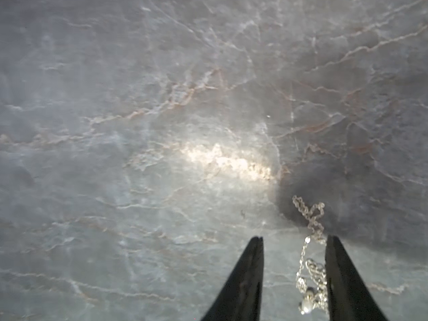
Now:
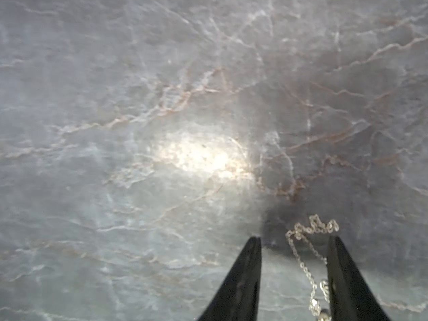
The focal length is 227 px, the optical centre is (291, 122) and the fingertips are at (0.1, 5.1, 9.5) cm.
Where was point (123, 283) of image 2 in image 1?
[137, 256]
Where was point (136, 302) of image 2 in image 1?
[147, 273]
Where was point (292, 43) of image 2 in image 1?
[276, 47]
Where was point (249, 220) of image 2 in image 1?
[243, 201]
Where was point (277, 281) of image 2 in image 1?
[268, 259]
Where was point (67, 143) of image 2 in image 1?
[95, 132]
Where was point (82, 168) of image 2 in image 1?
[106, 153]
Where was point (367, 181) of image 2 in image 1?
[344, 168]
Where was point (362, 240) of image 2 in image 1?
[343, 223]
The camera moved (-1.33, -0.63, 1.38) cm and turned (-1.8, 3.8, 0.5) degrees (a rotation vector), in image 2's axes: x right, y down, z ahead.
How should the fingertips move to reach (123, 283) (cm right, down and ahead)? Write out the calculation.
Match in image 1: (137, 256)
Lens distortion: small
Corrected for the turn = (137, 256) rotated by (1.8, -3.8, -0.5) degrees = (118, 254)
Parallax in y = 254 − 283 = -29 px
Pixels from centre = 254 − 122 = 132 px
Depth = (focal length × move down − pixels from centre × move ahead) ÷ parallax = (227 × (-0.63) − 132 × 1.38) ÷ (-29) = (-143.01 − 182.16) ÷ (-29) = -325.17 ÷ (-29) = 11.2 cm
Right of the camera ≈ -8.3 cm
Down from the camera ≈ 7.4 cm
From the fingertips = (right, down, depth) − fingertips = (-8.3, 7.4, 11.2) − (0.1, 5.1, 9.5) = (-8.4, 2.3, 1.7) cm
Between the fingers? no
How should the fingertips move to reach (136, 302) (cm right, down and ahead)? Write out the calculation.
Match in image 1: (147, 273)
Lens distortion: small
Corrected for the turn = (147, 273) rotated by (1.8, -3.8, -0.5) degrees = (130, 271)
Parallax in y = 271 − 302 = -31 px
Pixels from centre = 271 − 122 = 149 px
Depth = (focal length × move down − pixels from centre × move ahead) ÷ parallax = (227 × (-0.63) − 149 × 1.38) ÷ (-31) = (-143.01 − 205.62) ÷ (-31) = -348.63 ÷ (-31) = 11.2 cm
Right of the camera ≈ -7.7 cm
Down from the camera ≈ 8.3 cm
From the fingertips = (right, down, depth) − fingertips = (-7.7, 8.3, 11.2) − (0.1, 5.1, 9.5) = (-7.8, 3.2, 1.7) cm
Between the fingers? no
